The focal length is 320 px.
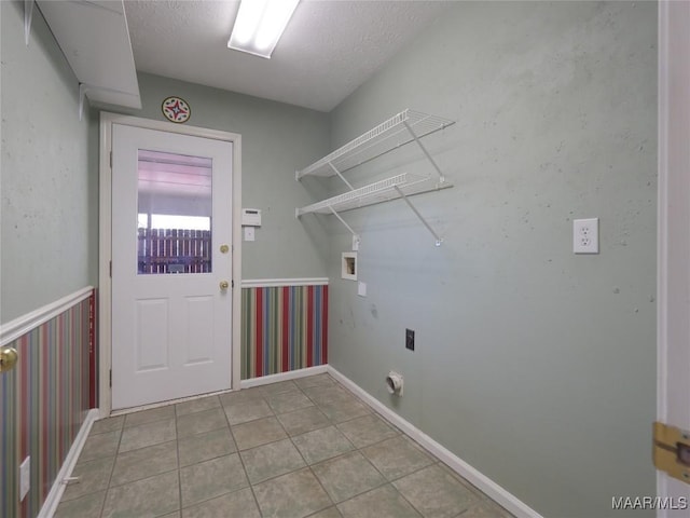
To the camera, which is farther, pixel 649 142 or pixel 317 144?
pixel 317 144

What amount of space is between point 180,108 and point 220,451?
97.9 inches

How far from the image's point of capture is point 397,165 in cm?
220

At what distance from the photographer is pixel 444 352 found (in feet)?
6.07

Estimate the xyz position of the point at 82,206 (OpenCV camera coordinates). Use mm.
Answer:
(-1709, -340, 2105)

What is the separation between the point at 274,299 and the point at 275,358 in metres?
0.54

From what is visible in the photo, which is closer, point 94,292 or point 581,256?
point 581,256

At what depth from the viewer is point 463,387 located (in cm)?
174

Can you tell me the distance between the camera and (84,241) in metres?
2.16

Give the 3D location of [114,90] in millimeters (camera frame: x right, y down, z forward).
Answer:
(-1494, -1095, 2100)

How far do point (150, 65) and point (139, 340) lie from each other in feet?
6.67

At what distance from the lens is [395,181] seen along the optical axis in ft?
5.75

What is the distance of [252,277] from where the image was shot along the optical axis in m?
2.85

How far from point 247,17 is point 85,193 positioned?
5.11ft

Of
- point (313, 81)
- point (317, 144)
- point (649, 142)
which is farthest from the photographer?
point (317, 144)

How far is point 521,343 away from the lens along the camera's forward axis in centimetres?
146

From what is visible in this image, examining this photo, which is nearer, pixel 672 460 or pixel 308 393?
pixel 672 460

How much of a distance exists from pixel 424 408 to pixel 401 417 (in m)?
0.26

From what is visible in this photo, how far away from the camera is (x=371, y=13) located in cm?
184

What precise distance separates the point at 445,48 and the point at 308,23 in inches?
32.1

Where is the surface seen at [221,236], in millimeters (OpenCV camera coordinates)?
(-1030, -184, 2699)

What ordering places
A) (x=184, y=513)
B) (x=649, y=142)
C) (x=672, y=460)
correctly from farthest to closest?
(x=184, y=513), (x=649, y=142), (x=672, y=460)

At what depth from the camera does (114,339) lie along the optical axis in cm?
238
